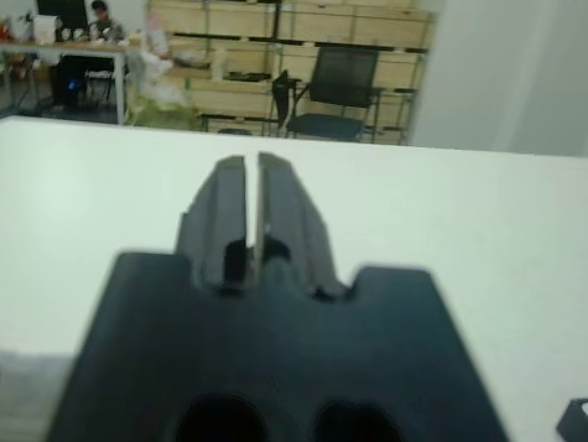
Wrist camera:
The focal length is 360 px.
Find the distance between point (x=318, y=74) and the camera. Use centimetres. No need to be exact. The depth is 255 centimetres.
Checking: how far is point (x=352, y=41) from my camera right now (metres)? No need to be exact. 2.71 metres.
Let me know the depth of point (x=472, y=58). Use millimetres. 2554 millimetres or so.
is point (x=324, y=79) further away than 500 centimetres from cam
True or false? False
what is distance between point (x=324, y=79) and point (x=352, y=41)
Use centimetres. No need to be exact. Looks like 44 centimetres.
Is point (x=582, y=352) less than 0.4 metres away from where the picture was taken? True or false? True
